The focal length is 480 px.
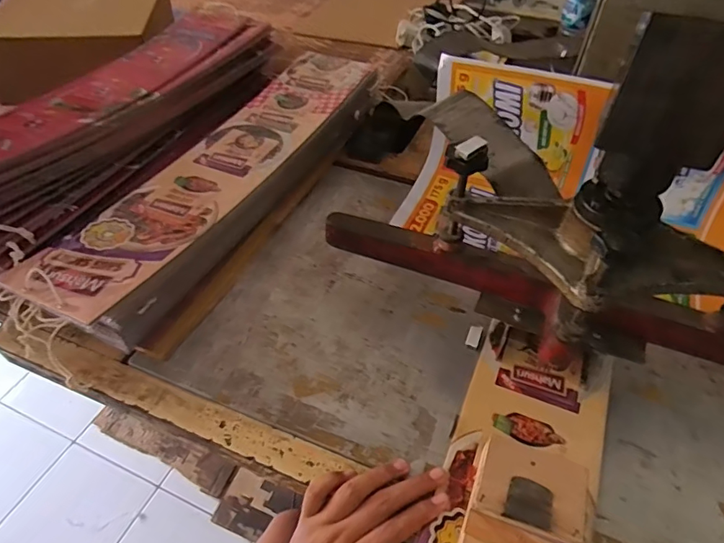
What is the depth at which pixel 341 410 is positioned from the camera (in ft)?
1.412

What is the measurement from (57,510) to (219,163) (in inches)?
45.11

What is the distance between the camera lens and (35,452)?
140.2 cm

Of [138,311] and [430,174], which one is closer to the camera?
[138,311]

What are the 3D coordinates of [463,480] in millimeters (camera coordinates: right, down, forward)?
(84, 175, 384)

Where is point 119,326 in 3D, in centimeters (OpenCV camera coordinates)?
(-22.5, 5.3, 43.8)

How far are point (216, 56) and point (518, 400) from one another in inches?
24.74

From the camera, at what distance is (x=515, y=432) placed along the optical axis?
41.6 cm

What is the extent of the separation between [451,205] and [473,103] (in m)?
0.167

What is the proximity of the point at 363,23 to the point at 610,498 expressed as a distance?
1.066 metres

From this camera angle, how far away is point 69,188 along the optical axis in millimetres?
548

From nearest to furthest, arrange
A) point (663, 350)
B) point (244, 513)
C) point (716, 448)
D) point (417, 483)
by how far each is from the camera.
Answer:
point (417, 483) < point (716, 448) < point (663, 350) < point (244, 513)

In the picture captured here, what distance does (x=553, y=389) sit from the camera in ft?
1.482

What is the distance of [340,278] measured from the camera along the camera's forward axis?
21.84 inches

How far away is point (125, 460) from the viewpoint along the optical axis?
1.286 m

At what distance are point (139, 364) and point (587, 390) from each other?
17.14 inches

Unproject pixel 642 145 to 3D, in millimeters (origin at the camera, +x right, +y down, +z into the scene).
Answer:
(180, -79, 321)

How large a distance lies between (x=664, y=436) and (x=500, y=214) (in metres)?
0.248

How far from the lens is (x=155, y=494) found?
122.5cm

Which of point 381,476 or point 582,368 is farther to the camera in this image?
point 582,368

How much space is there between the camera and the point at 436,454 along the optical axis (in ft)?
1.326

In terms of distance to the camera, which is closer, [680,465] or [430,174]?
[680,465]

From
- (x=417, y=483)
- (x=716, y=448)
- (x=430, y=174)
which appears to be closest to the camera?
(x=417, y=483)
